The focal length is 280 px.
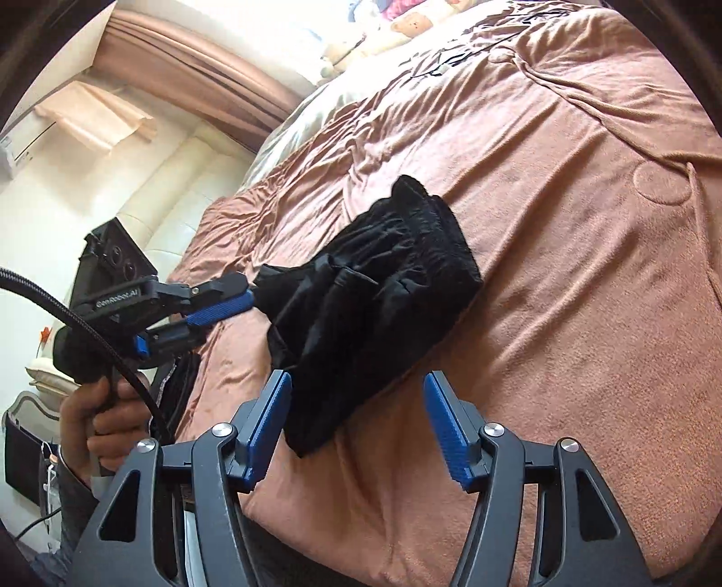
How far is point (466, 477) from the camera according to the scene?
0.06 metres

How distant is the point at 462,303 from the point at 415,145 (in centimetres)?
30.2

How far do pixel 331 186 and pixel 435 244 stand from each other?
411mm

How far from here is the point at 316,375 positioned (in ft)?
0.67

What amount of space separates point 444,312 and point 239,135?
6.416 feet

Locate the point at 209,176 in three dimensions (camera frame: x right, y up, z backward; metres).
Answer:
(-0.895, 0.762, -1.394)

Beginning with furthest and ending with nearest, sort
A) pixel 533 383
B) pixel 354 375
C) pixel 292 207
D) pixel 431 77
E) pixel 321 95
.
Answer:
pixel 321 95 > pixel 292 207 > pixel 431 77 > pixel 354 375 > pixel 533 383

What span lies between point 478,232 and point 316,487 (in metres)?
0.27

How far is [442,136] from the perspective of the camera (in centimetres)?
31.8

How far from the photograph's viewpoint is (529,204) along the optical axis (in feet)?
0.56

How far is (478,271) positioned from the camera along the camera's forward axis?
6.36 inches

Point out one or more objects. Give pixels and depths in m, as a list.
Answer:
- cream padded wall (180, 190): 1.238 m
- pants (374, 289): 0.188 m

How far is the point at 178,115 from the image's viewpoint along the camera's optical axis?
127.2cm

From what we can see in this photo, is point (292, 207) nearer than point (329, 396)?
No

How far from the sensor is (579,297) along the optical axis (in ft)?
0.42

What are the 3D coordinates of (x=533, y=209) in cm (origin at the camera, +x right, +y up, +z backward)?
(13.1, 7.0, -17.2)

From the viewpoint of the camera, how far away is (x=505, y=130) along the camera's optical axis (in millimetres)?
227

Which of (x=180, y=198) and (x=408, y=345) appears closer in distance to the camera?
(x=408, y=345)
